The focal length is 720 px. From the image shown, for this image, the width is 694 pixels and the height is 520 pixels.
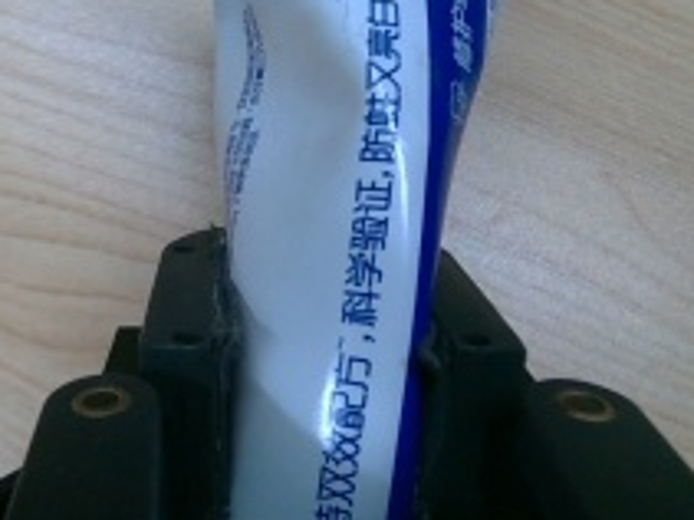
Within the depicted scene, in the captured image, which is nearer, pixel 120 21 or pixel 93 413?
pixel 93 413

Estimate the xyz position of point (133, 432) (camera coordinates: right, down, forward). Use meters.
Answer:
(-0.020, 0.016, 0.066)

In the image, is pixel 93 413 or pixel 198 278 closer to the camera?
pixel 93 413

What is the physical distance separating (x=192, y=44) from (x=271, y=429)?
9.0 cm

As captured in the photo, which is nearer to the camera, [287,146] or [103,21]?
[287,146]

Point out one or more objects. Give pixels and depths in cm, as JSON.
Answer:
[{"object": "toothpaste tube", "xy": [353, 120], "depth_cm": 7.3}]

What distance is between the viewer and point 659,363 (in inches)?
5.70

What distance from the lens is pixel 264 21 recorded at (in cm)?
7.6

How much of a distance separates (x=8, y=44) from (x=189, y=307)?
0.278 ft

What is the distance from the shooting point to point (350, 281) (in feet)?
0.243

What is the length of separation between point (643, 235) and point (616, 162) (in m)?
0.015

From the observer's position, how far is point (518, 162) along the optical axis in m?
0.147

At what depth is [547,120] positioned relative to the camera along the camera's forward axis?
0.149m

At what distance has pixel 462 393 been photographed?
0.078 m

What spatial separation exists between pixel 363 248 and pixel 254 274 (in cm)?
1.3

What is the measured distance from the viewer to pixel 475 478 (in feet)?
0.267

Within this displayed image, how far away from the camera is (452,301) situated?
8.6cm

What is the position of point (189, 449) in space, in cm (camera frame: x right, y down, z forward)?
(-1.7, 2.1, 7.7)
